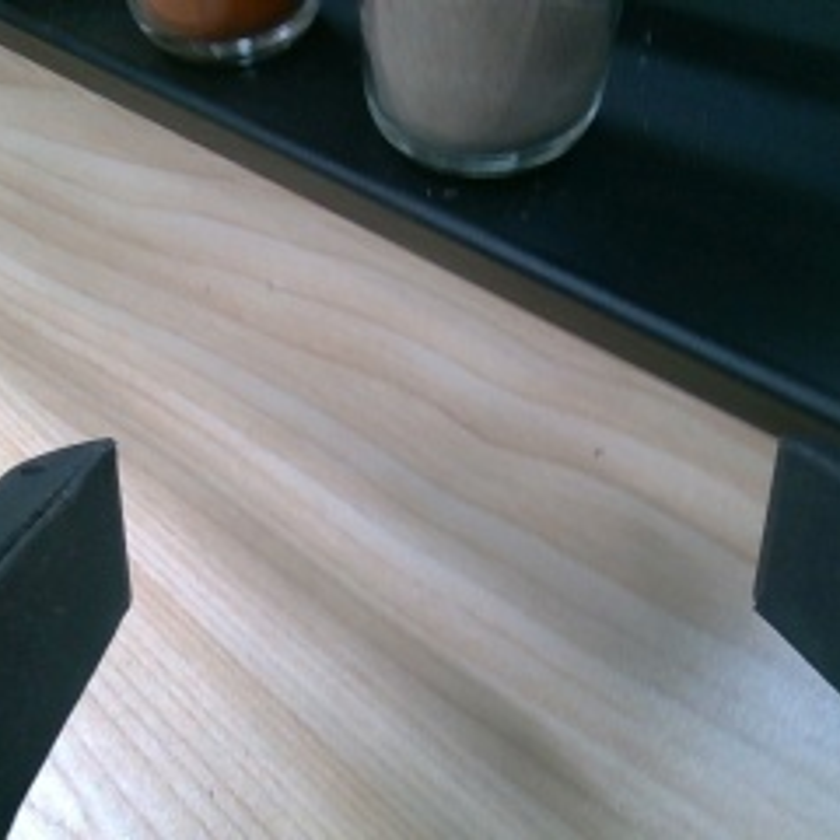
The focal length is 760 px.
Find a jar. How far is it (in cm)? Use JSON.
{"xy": [484, 68], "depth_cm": 16.2}
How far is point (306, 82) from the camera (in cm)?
22.3
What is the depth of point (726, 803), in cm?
12.5
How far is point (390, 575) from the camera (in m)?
0.152
